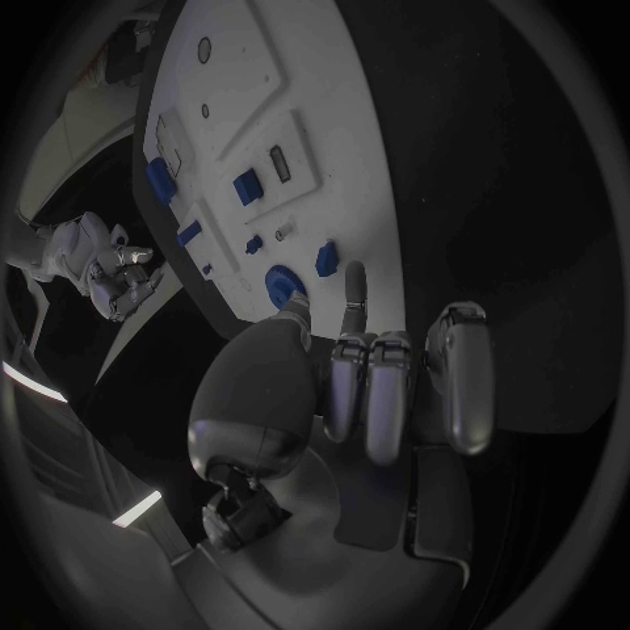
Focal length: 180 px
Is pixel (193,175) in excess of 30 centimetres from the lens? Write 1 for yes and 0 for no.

0

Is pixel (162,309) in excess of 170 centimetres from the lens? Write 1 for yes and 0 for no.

0

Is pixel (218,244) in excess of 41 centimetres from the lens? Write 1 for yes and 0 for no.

0

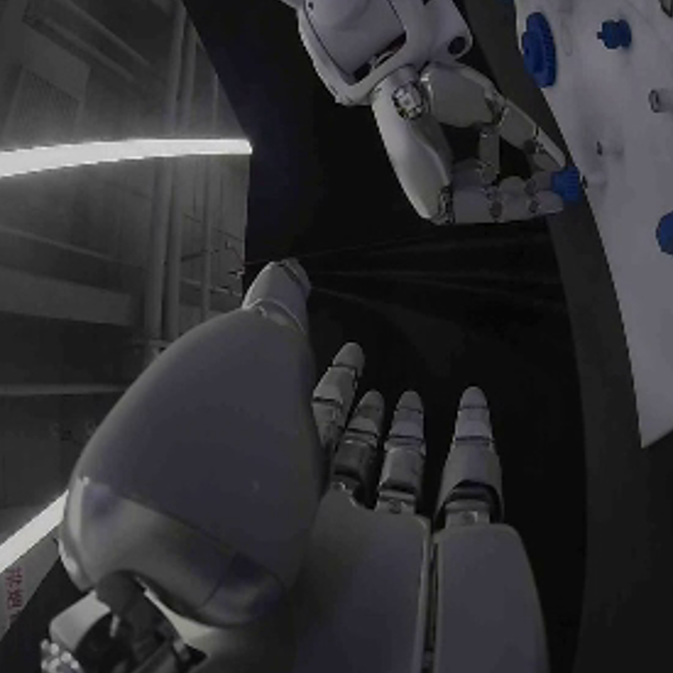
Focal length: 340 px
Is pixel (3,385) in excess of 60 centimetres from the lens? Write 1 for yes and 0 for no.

1

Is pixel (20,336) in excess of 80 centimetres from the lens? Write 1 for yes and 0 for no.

1

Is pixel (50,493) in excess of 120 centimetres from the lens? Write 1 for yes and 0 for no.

1

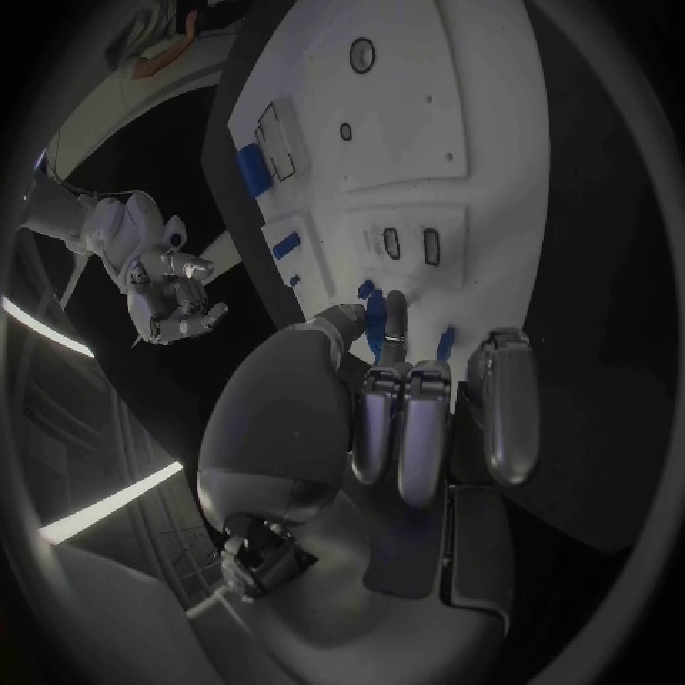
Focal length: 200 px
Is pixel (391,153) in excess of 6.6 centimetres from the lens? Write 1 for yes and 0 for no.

1

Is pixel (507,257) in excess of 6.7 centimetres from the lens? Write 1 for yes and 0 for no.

1

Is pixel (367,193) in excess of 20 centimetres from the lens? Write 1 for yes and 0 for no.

0

